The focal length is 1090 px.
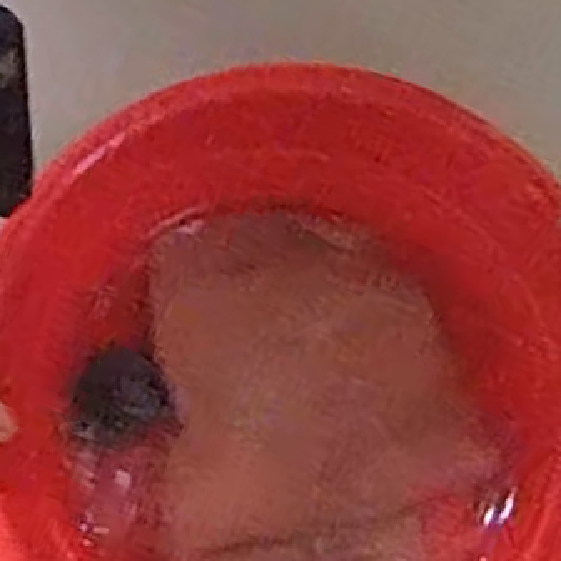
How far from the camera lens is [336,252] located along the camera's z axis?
657 mm

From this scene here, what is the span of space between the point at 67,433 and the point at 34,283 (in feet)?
0.29

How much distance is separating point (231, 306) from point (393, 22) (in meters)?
0.25

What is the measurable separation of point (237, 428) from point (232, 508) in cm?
4.7

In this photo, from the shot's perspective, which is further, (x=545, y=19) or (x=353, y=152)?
(x=545, y=19)

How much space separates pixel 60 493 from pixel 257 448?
118 mm

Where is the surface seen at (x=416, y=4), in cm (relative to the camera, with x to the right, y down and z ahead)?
(9.5, -19.3, 77.2)

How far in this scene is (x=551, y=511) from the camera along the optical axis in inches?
22.65

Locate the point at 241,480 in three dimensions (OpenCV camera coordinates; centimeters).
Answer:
(-2.3, 11.8, 63.7)

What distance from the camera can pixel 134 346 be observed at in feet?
2.09

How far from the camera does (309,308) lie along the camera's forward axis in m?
0.66

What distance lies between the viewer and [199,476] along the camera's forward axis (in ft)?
2.09

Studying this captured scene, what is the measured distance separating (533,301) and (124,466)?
0.823ft

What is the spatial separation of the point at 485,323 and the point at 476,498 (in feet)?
0.33

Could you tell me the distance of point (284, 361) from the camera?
65.2 centimetres

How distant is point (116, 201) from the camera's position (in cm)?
63.3

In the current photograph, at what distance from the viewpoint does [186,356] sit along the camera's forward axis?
645 mm

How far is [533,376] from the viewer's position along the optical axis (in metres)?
0.61

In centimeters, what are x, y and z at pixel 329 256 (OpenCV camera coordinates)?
(3.0, -1.4, 65.7)

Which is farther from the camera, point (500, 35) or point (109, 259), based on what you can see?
point (500, 35)
